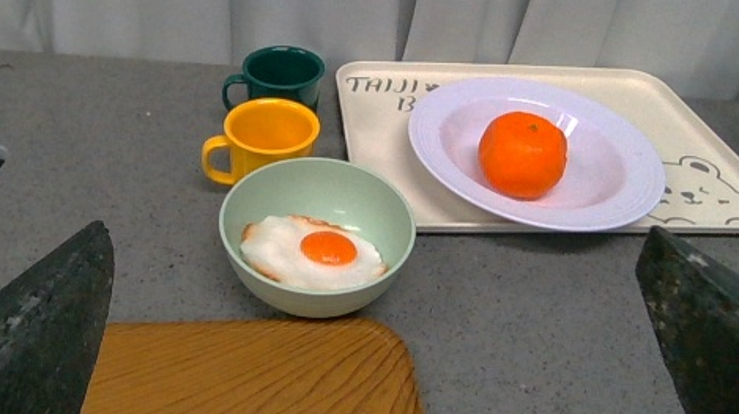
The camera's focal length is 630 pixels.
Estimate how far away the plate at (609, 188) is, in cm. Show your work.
True span ≈ 22.3 cm
Opposite edges: (410, 119), (663, 188)
Apparent span = √((663 − 410)² + (188 − 119)²) = 262 px
Depth = focal length × true span / apparent span = 630 × 22.3 / 262 = 53.6 cm
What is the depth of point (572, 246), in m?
0.506
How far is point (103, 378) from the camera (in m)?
0.366
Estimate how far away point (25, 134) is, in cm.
59.7
